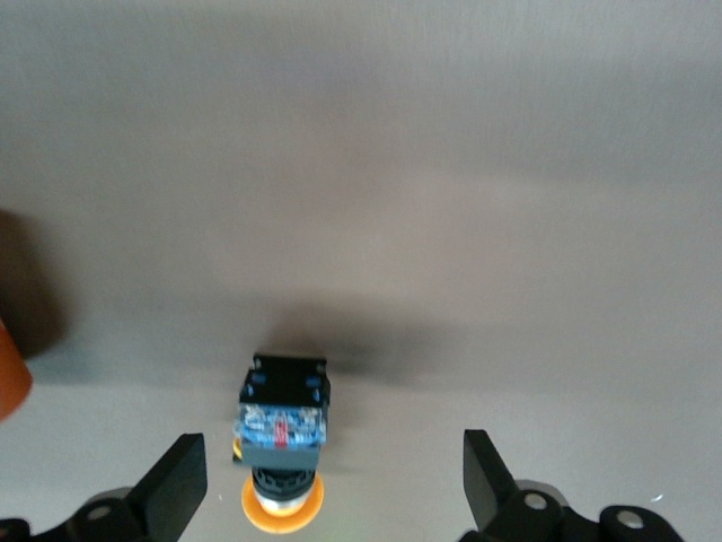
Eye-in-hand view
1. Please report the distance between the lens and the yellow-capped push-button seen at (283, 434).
0.173 m
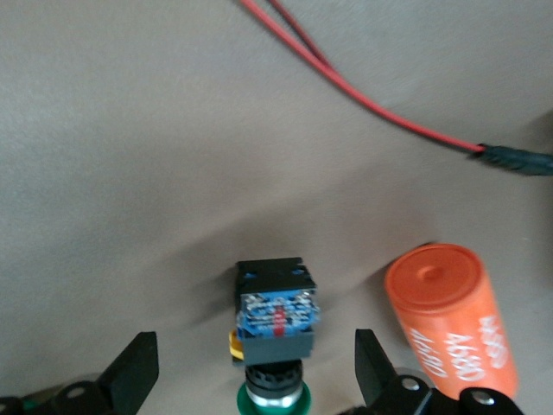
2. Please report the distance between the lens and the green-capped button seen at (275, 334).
0.147 m
